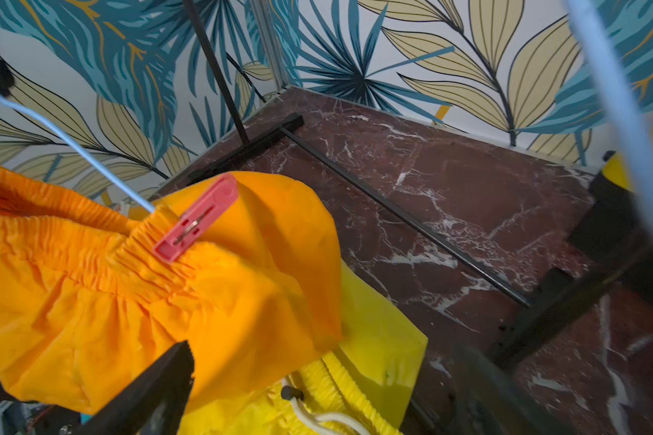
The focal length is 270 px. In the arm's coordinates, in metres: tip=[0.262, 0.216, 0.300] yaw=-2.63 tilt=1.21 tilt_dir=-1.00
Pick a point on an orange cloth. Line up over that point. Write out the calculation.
Orange cloth: at (77, 306)
Spot straight below the gripper: (350, 414)
Gap right in the image ≈ -0.186 m
Gap up in the image ≈ 0.051 m
Image right, in the arm's axes = (cos(yaw), sin(yaw)) = (cos(-2.63), sin(-2.63)) = (-0.872, -0.490)
Image up, in the arm's axes = (-sin(yaw), cos(yaw)) = (0.490, -0.872)
Move = gap right × image right + gap up × image up = -0.186 × (-0.872, -0.490) + 0.051 × (0.490, -0.872) = (0.187, 0.047) m
Goal = tip + move = (0.262, 0.216) + (0.187, 0.047) = (0.449, 0.263) m
Length of the move = √(0.187² + 0.047²) = 0.193 m
Lined up already (within 0.02 m)? 0.193 ≥ 0.02, so no
